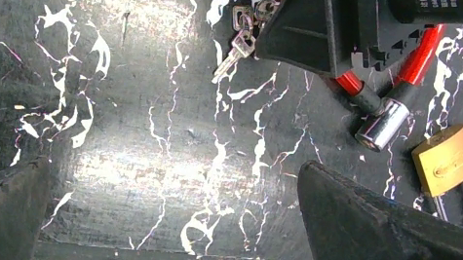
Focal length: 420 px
<question>How far is the keys at (242, 41) in front of your fingers, counting only the direction they point (mm)?</question>
<answer>164 mm.</answer>
<question>Is the fingertip distance to the padlock at (444, 159) shorter than 400 mm?</question>
<answer>Yes.</answer>
<question>What's the horizontal offset of the keys at (242, 41) from the tool tip in this view (mm)?</question>
<answer>Right 50 mm.</answer>
